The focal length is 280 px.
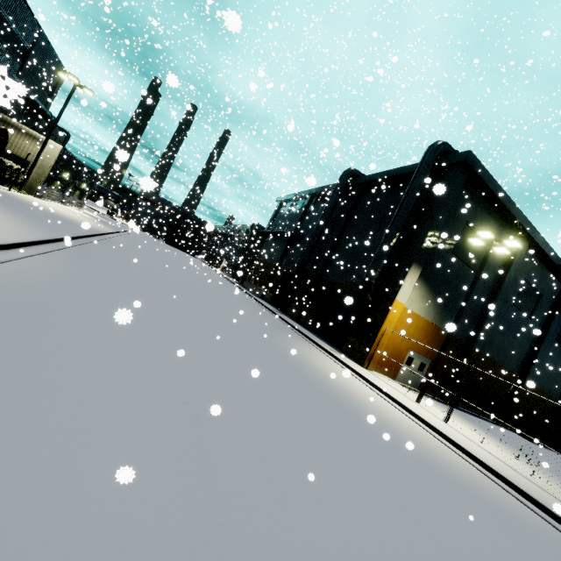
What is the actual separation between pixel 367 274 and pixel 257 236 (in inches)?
1323

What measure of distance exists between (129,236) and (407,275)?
3179 cm

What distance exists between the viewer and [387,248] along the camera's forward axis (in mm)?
3816

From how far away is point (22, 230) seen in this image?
9805 mm

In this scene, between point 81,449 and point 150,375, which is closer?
point 81,449

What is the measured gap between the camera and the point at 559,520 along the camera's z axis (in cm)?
775

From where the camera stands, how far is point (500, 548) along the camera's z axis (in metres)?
5.12

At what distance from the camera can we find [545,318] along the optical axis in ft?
90.6

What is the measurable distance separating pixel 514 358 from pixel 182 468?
33255 mm

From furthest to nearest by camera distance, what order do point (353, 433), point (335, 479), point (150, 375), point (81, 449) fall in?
point (353, 433), point (150, 375), point (335, 479), point (81, 449)

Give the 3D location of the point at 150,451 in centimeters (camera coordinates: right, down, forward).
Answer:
(-156, 206, 337)

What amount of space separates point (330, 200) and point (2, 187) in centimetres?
2651

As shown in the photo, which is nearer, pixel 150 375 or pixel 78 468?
pixel 78 468

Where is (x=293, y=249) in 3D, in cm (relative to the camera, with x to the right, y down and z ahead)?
(161, -394, 3550)

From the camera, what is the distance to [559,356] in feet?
99.0

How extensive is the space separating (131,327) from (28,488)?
479 centimetres

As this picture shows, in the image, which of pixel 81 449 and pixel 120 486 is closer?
pixel 120 486

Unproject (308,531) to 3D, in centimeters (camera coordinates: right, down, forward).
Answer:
(33, 299, 334)

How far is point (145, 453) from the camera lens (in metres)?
3.30

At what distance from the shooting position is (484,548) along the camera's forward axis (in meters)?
4.87

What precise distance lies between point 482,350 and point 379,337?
12633 mm

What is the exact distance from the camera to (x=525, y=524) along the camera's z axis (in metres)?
6.78

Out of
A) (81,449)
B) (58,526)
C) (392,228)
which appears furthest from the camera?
(392,228)
